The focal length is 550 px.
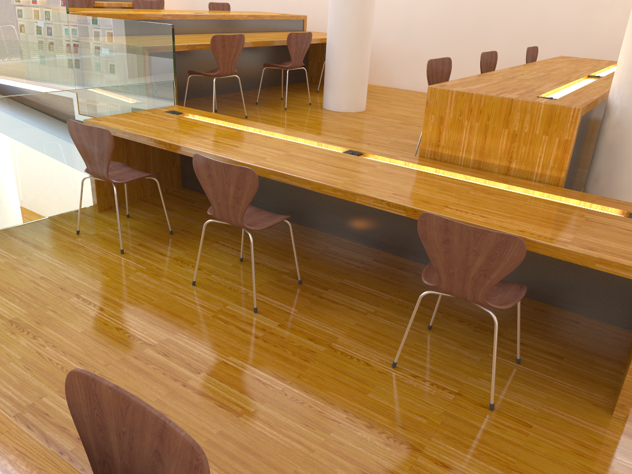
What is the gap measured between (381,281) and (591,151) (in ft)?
5.09

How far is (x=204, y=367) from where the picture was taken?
2184mm

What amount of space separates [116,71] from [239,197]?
2358 mm

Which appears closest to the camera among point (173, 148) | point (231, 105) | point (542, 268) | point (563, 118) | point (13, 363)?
point (13, 363)

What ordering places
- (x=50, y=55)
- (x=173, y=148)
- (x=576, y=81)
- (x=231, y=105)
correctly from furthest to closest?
(x=231, y=105) → (x=50, y=55) → (x=576, y=81) → (x=173, y=148)

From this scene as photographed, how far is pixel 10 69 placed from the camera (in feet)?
15.8

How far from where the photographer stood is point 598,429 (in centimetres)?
199

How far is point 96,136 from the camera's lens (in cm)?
286

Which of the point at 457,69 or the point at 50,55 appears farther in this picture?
the point at 457,69

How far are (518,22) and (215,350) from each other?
5.22 m

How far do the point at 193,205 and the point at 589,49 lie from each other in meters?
4.38

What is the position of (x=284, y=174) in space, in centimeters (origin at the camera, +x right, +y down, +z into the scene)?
(-15, -29, 260)

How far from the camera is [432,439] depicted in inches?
74.6

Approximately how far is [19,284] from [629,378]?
2.70 m

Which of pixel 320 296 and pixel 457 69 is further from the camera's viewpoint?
pixel 457 69

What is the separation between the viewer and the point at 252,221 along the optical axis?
2633 millimetres

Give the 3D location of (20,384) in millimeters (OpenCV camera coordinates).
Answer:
(-1098, 547, 2036)

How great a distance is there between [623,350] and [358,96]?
3484 mm

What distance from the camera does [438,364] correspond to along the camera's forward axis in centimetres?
229

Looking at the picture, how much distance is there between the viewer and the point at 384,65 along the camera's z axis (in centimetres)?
689

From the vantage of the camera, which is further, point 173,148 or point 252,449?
point 173,148

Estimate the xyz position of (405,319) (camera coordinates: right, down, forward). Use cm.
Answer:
(43, 39, 260)

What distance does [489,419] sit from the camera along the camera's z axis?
2003 mm
